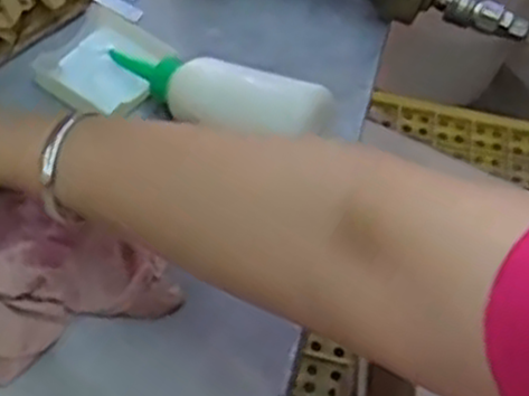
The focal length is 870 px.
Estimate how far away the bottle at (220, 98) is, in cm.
57.8
